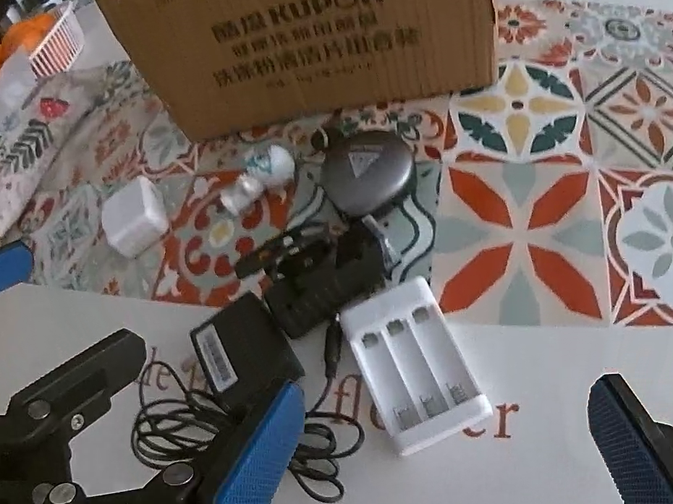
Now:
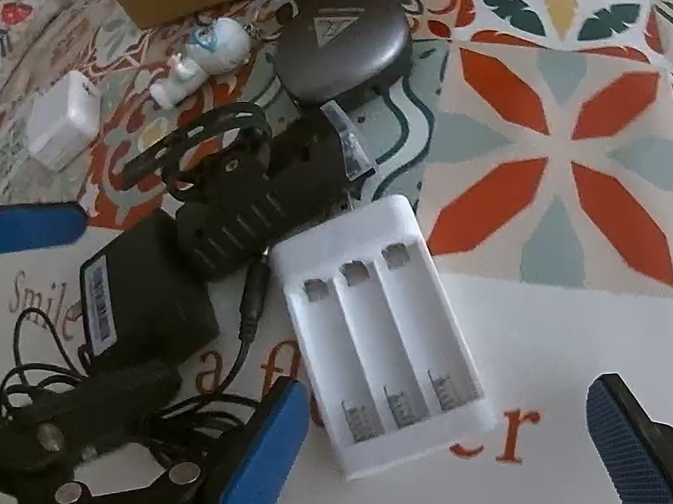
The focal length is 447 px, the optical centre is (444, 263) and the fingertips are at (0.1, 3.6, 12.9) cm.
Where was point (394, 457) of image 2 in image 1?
[427, 438]
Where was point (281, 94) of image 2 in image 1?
[326, 205]
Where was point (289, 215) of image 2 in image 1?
[348, 293]
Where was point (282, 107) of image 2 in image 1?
[328, 215]
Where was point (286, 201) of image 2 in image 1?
[346, 284]
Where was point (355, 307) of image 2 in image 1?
[397, 349]
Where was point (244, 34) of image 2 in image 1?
[289, 157]
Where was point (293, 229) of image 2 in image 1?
[351, 302]
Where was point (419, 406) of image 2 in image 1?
[442, 406]
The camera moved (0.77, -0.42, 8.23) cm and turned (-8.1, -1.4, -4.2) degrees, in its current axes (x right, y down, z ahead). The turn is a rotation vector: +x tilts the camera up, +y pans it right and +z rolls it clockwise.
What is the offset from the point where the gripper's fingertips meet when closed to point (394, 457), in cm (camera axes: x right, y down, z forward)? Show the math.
In image 1: (427, 438)
Lens distortion: significant, but it mostly cancels in the depth
Without the rotation = (427, 438) rotated by (8.1, 1.4, 4.2) degrees = (428, 367)
Parallax in y = 367 − 457 = -90 px
Pixels from centre = 367 − 263 = 104 px
Depth = (focal length × move down − pixels from centre × move ahead) / parallax = (447 × (-0.42) − 104 × 8.23) / (-90) = (-187.74 − 855.92) / (-90) = -1043.66 / (-90) = 11.6 cm
Right of the camera ≈ -1.4 cm
Down from the camera ≈ 5.4 cm
Offset = (right, down, depth) − fingertips = (-1.4, 5.4, 11.6) − (0.1, 3.6, 12.9) = (-1.5, 1.8, -1.3) cm
Would closing now pinch that exact spot? maybe
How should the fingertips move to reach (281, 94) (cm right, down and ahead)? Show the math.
In image 1: (326, 205)
Lens distortion: too large to triangulate
Estimated depth ≈ 17.2 cm
Right of the camera ≈ -6.9 cm
Down from the camera ≈ -7.2 cm
Offset = (right, down, depth) − fingertips = (-6.9, -7.2, 17.2) − (0.1, 3.6, 12.9) = (-7.0, -10.8, 4.3) cm
Would closing now pinch that exact spot? no
